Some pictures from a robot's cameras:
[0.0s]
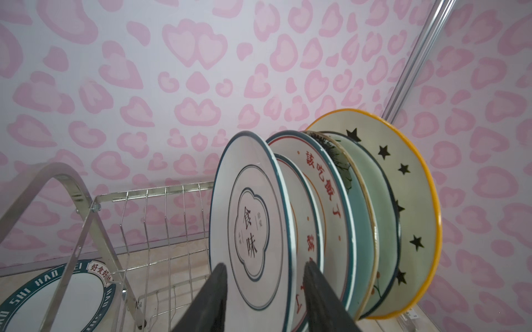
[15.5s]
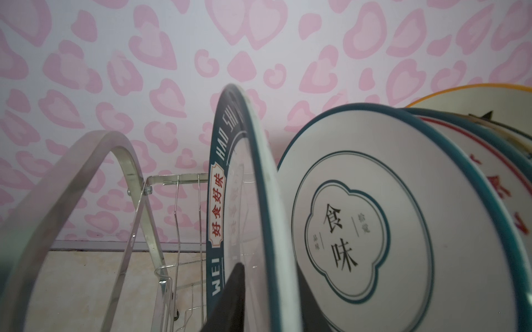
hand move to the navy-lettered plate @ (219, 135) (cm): 4 to the left, then 4 up, then 9 forward
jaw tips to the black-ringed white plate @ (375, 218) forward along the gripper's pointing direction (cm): 4
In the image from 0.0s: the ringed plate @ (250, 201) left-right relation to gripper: left
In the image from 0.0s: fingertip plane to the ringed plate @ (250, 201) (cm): 8
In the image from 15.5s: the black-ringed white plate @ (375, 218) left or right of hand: right
